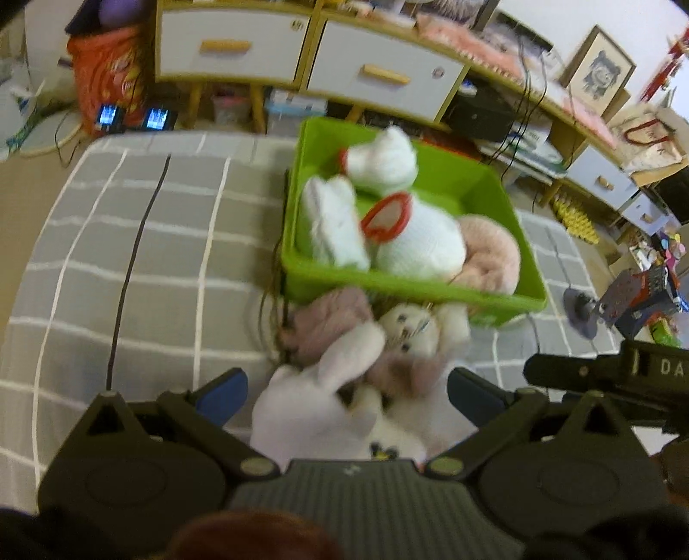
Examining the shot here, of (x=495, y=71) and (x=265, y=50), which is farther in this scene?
(x=495, y=71)

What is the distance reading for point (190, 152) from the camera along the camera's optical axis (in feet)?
1.029

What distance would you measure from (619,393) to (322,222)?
0.213m

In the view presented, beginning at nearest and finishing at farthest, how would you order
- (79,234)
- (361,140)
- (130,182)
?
(79,234)
(130,182)
(361,140)

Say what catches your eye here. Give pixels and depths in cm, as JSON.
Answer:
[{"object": "cream plush toy", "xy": [408, 332], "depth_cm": 23.7}, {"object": "green bin", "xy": [405, 290], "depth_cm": 23.1}, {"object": "white cloth", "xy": [318, 413], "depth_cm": 16.7}, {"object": "pink fluffy roll", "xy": [491, 253], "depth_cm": 27.0}, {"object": "grey checked cloth", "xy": [124, 258], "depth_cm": 22.9}]

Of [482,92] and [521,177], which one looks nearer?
[482,92]

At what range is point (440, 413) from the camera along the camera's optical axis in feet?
0.633

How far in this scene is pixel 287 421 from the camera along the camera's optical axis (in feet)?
0.542

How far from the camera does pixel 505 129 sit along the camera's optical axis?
0.770 metres

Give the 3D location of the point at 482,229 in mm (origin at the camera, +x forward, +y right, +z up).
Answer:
(278, 121, 62)

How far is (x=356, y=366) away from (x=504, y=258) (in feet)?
0.578

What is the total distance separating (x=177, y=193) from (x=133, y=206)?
0.048 m

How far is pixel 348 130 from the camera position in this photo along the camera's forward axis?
0.326m

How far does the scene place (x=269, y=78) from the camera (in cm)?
64.7

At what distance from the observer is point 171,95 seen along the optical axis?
2.647 ft

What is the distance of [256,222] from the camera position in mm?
294

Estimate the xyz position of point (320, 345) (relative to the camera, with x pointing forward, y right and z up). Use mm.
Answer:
(204, -20, -31)

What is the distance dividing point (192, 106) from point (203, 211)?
686 mm
